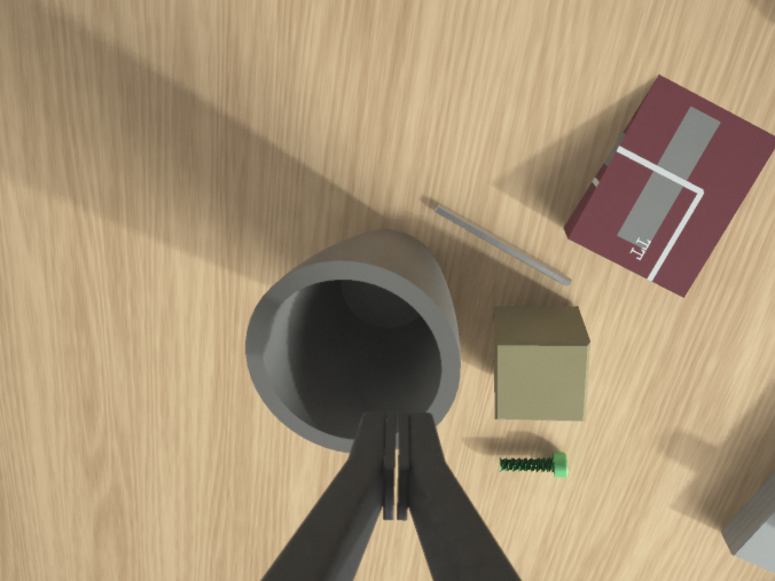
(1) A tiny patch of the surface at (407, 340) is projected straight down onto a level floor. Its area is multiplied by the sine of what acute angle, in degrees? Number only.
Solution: 11
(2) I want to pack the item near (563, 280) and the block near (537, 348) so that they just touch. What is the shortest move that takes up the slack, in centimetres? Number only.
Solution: 0.7
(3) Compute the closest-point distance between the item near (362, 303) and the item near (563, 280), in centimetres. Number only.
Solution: 1.1
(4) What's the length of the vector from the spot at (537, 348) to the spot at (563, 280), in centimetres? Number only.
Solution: 3.0
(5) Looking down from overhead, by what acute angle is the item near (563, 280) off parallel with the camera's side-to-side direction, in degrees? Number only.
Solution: 28
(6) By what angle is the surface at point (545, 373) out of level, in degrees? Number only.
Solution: 0
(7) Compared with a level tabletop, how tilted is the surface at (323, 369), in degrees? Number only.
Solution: 82
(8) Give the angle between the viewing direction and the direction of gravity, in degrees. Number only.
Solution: 24
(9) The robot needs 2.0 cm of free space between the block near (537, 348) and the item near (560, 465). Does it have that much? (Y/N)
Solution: Y
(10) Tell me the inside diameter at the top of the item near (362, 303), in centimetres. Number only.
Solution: 4.7
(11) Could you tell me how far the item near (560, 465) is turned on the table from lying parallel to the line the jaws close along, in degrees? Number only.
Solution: 7
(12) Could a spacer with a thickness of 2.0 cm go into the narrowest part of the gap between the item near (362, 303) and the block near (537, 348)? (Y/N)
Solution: N
